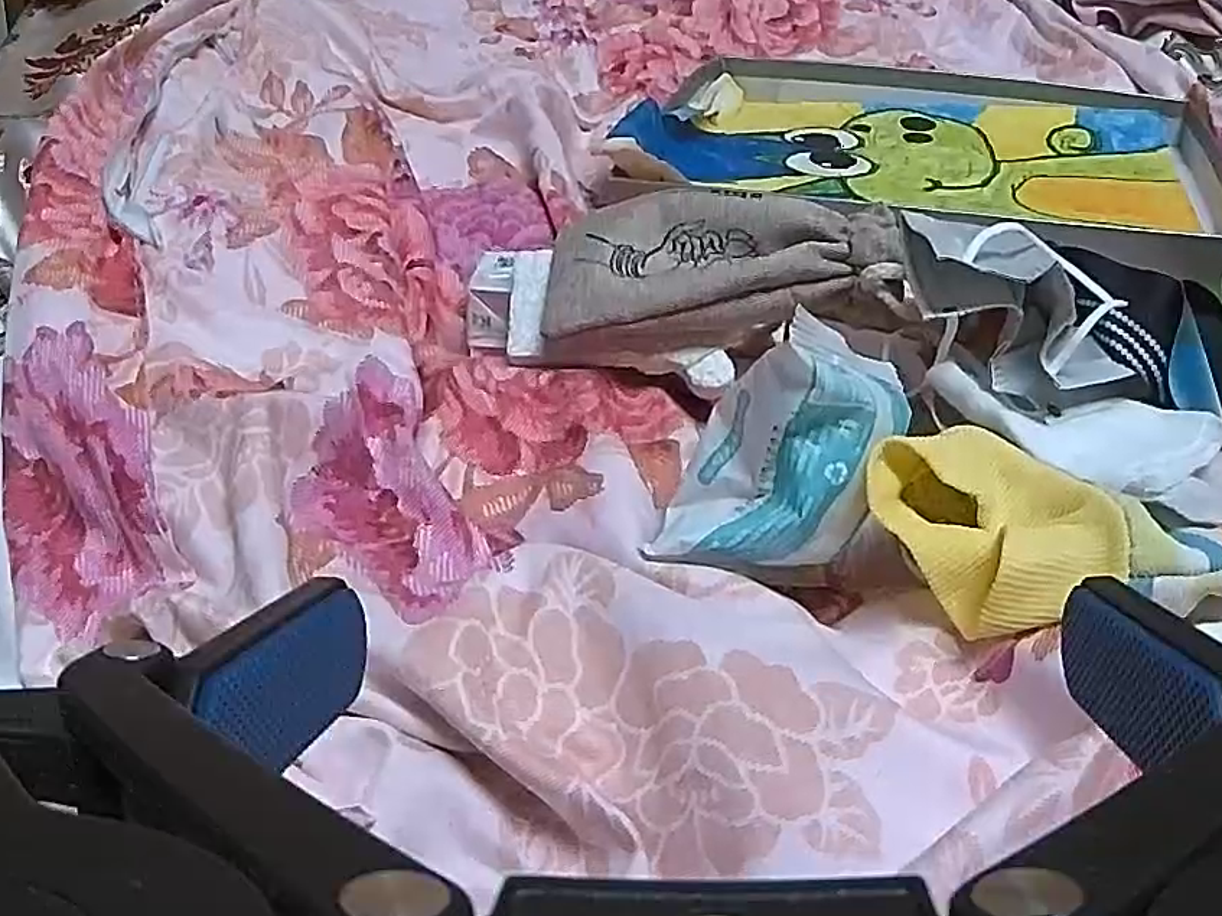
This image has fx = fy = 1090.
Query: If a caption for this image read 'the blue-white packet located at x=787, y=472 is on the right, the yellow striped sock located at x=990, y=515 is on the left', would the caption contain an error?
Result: Yes
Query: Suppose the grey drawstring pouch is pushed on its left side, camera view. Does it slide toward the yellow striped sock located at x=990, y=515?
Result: Yes
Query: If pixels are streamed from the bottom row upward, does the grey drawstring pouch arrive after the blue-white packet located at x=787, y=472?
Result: Yes
